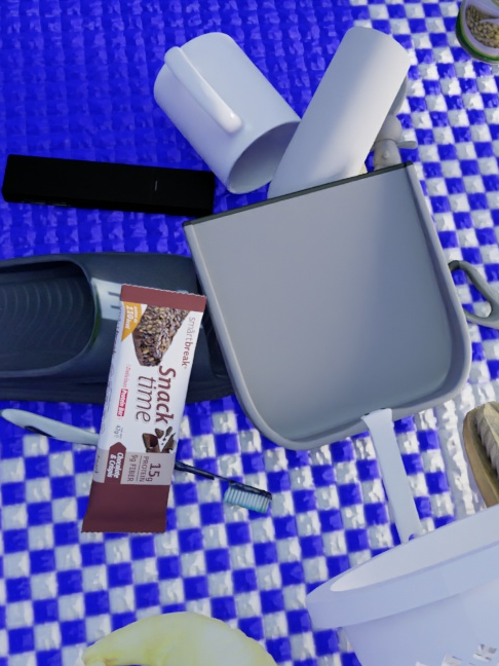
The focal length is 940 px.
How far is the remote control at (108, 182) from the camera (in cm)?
69.2
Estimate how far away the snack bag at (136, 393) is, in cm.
59.1
